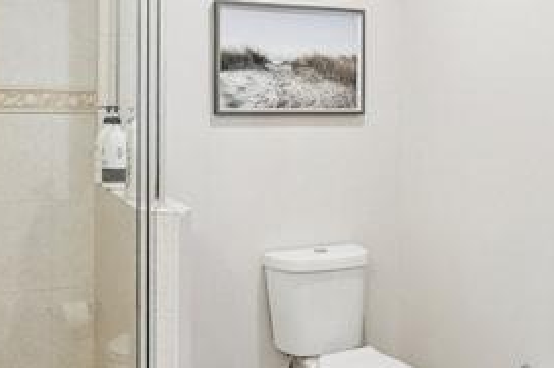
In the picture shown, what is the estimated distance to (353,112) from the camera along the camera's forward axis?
8.60 feet

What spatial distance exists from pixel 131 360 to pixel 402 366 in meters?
1.11

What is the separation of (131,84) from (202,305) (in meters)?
1.20

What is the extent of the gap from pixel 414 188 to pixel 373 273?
1.33ft

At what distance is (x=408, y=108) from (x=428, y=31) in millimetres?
346

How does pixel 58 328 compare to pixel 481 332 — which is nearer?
pixel 58 328

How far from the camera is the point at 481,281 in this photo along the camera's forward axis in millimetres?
2368

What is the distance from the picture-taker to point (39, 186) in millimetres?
1349

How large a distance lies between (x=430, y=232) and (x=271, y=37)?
40.3 inches

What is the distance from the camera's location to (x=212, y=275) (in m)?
2.47

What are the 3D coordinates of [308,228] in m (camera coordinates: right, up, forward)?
(0.12, -0.17, 2.60)

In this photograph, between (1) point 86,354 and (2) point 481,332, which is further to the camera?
(2) point 481,332

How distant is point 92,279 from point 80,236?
4.3 inches

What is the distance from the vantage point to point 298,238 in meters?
2.58

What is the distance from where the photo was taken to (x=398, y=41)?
2.70 metres

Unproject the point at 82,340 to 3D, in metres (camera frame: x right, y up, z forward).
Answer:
(-0.45, -0.36, 1.46)

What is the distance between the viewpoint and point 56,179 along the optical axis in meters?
1.38

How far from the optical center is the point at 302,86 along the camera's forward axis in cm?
251

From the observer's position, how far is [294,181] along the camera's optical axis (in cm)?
255

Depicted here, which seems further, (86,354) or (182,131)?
(182,131)

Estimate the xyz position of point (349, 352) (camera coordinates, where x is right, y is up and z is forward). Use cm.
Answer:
(26, -61, 242)
